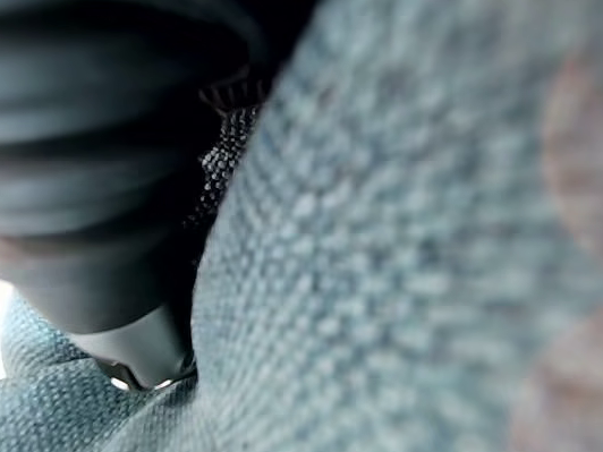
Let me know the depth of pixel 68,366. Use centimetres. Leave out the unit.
7.6
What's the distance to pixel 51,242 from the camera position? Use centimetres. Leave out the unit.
5.1
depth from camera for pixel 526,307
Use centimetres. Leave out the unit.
3.1
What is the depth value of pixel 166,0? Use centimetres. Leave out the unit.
3.6
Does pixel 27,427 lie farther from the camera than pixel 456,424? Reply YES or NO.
YES
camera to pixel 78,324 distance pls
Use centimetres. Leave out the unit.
6.1
